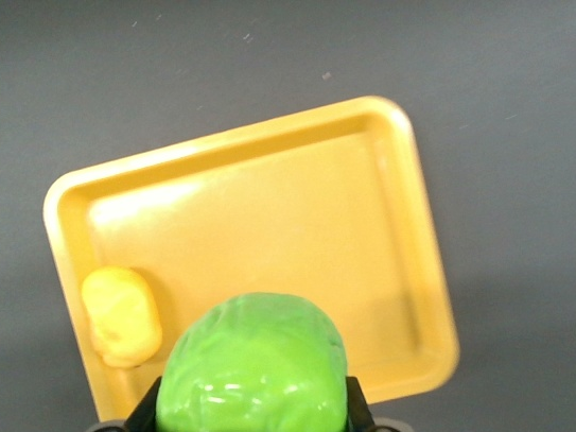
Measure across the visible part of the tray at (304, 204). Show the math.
Real size ≈ 32.6 cm
Edges: (73, 324), (434, 233)
Size in pixels = sqrt((434 - 73)^2 + (324 - 233)^2) = 372 px
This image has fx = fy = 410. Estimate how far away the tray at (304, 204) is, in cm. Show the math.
Depth = focal length * real size / size in pixels = 410 * 32.6 / 372 = 35.9 cm
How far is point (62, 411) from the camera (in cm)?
40.9
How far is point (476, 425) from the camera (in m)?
0.396
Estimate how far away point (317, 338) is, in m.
0.141
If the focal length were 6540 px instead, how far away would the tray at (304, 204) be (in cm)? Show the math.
Depth = focal length * real size / size in pixels = 6540 * 32.6 / 372 = 573.1 cm
